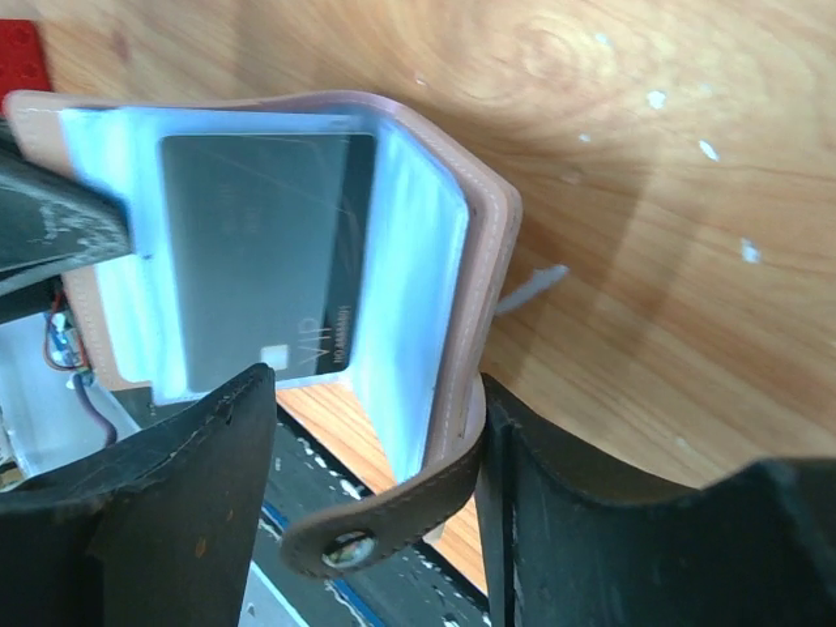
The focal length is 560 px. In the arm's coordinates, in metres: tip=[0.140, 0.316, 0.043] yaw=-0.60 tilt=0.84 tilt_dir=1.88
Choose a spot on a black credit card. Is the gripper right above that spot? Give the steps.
Black credit card: at (268, 250)
Where the gripper would land: (382, 370)
Gap right in the picture ≈ -0.033 m
Gap up in the picture ≈ 0.029 m
Picture right, in the arm's axes = (cos(yaw), sin(yaw)) = (cos(-0.60), sin(-0.60)) = (0.825, -0.565)
Picture up, in the arm's axes = (-sin(yaw), cos(yaw)) = (0.565, 0.825)
Move = gap right × picture right + gap up × picture up = -0.033 × (0.825, -0.565) + 0.029 × (0.565, 0.825) = (-0.011, 0.043) m
New position = tip + move = (0.140, 0.316) + (-0.011, 0.043) = (0.129, 0.359) m
Distance to move = √((-0.011)² + 0.043²) = 0.044 m
Lined up (within 0.02 m)? 0.044 ≥ 0.02, so no
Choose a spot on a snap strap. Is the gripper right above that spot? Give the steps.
Snap strap: at (391, 521)
Where the gripper would land: (382, 370)
Gap right in the picture ≈ 0.040 m
Gap up in the picture ≈ 0.000 m
Picture right, in the arm's axes = (cos(yaw), sin(yaw)) = (cos(-0.60), sin(-0.60)) = (0.825, -0.565)
Picture up, in the arm's axes = (-sin(yaw), cos(yaw)) = (0.565, 0.825)
Move = gap right × picture right + gap up × picture up = 0.040 × (0.825, -0.565) + 0.000 × (0.565, 0.825) = (0.033, -0.023) m
New position = tip + move = (0.140, 0.316) + (0.033, -0.023) = (0.173, 0.293) m
Distance to move = √(0.033² + (-0.023)²) = 0.040 m
Lined up (within 0.02 m)? 0.040 ≥ 0.02, so no
